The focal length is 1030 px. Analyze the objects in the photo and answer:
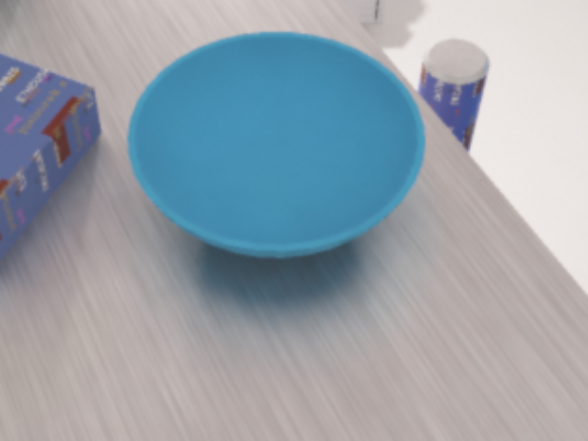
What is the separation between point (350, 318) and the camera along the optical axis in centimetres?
40.0

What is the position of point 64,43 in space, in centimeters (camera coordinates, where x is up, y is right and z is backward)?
(8.7, -11.2, -49.2)

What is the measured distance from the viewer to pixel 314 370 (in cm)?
38.6

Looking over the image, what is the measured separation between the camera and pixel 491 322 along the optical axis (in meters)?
0.40

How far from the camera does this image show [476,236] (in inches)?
16.77

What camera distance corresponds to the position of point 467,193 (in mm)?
440

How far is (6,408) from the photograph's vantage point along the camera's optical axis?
371mm

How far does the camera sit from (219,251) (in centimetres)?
41.8

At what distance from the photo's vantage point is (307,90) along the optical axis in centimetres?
45.8

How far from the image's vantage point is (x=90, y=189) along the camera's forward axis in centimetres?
43.6
